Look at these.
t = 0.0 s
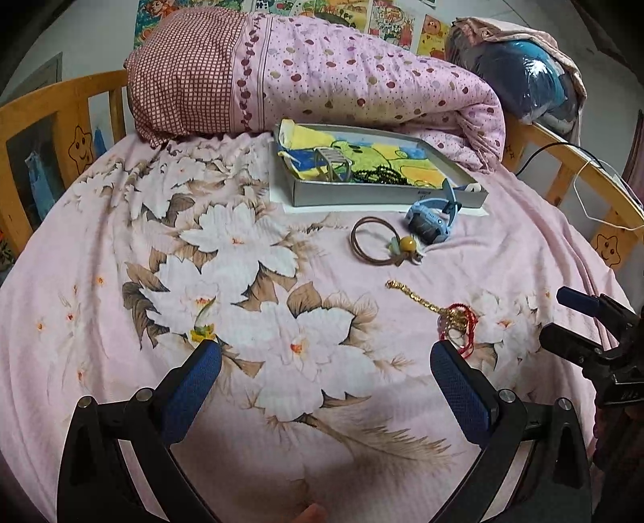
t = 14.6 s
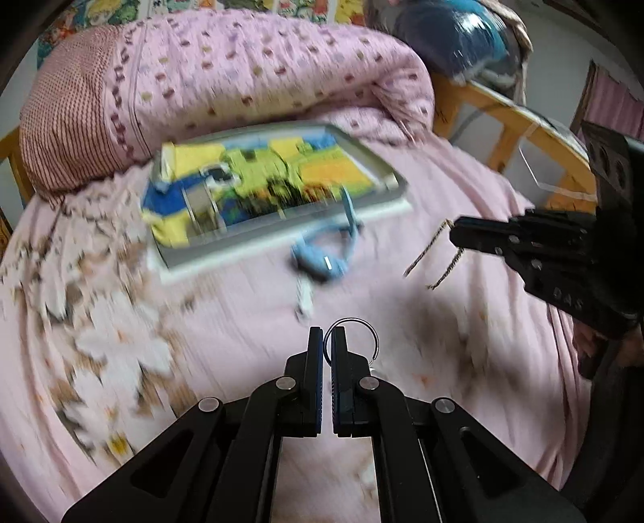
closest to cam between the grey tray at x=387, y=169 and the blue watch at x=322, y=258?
The blue watch, by the look of it.

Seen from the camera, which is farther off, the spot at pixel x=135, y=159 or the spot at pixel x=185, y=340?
The spot at pixel x=135, y=159 is the more distant one.

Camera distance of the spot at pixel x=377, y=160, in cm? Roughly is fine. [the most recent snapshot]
About 39 cm.

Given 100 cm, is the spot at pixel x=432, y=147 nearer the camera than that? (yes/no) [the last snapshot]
Yes

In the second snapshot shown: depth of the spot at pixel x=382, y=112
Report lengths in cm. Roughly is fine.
The depth is 48 cm.

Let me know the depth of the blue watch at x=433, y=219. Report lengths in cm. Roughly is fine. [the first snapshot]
Depth: 25 cm.

